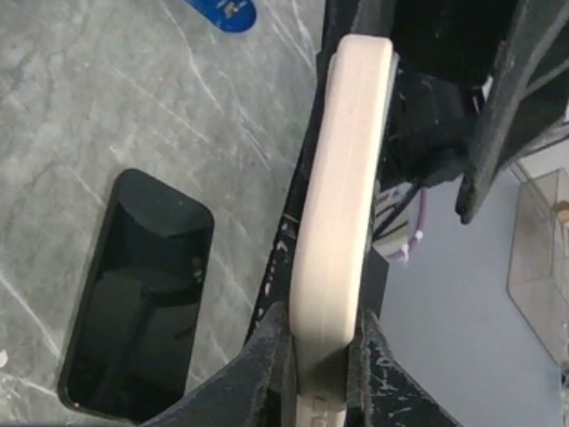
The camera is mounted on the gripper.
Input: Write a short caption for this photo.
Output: Gripper holding a pale object
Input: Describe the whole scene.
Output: A dark gripper holds a long, pale cream object upright in the middle of the view. A black smartphone lies on a grey marbled surface to the left, with part of a blue item at the top. On the right are dark equipment, a purple cable, a plain grey surface and a clear container.
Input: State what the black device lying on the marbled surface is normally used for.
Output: It looks like a smartphone, which is normally used for calls, messages and apps.
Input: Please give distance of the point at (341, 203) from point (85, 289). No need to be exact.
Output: 0.27 metres
